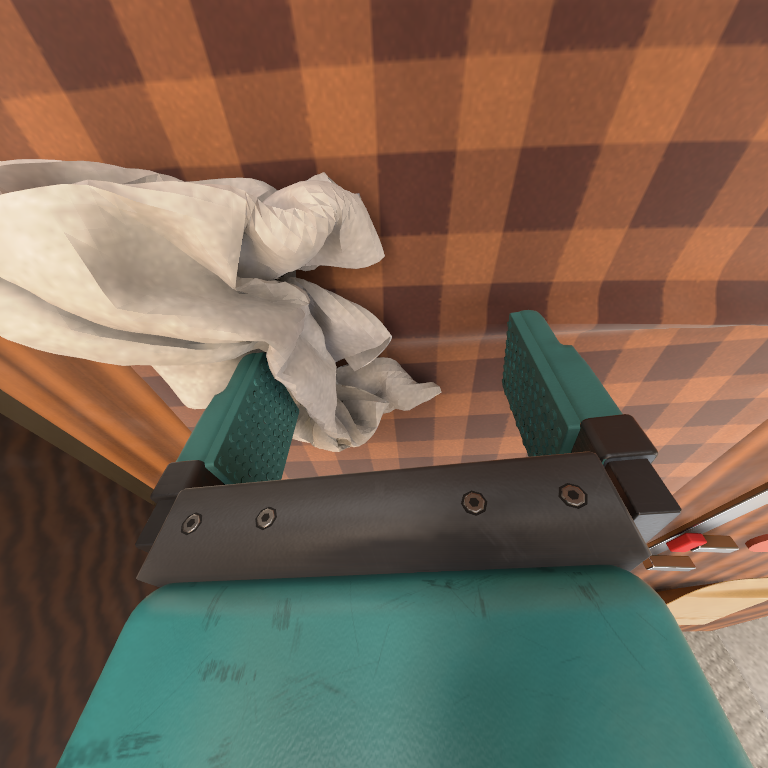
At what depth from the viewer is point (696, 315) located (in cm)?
13.9

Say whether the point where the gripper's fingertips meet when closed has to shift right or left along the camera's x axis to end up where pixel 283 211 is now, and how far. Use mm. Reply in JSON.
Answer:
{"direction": "left", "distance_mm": 30}

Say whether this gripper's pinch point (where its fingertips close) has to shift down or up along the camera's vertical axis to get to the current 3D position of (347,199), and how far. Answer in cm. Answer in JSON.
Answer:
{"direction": "up", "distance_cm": 5.1}

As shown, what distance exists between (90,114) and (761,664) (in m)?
2.658

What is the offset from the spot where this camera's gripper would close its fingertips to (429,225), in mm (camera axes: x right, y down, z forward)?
(16, -57, -7)

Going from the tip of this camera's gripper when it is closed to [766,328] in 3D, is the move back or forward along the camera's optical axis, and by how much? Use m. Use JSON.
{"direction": "forward", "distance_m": 0.025}

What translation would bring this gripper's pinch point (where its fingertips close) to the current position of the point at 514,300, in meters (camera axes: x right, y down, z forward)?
(0.060, -0.033, 0.015)

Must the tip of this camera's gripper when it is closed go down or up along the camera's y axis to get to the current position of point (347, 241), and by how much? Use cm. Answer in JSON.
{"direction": "up", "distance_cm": 4.2}

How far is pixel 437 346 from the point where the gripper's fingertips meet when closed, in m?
0.046

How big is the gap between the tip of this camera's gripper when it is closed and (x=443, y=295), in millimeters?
46

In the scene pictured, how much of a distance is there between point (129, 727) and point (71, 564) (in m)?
0.465

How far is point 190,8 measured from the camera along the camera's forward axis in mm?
85

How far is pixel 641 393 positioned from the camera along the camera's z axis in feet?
0.627

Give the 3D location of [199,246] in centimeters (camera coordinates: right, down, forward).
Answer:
(-4.6, -3.4, 7.7)

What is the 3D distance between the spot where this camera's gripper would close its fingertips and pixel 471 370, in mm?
68

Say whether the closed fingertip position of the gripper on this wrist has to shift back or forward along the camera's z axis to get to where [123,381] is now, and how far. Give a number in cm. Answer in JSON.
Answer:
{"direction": "forward", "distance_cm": 5.9}

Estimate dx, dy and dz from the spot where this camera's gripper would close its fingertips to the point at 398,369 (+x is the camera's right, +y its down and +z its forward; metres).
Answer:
(0.006, -0.001, 0.036)

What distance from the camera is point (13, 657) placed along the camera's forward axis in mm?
295

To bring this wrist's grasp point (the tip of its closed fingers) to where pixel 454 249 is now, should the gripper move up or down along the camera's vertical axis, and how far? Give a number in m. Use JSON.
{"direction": "up", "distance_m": 0.050}

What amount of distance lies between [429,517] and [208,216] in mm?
84
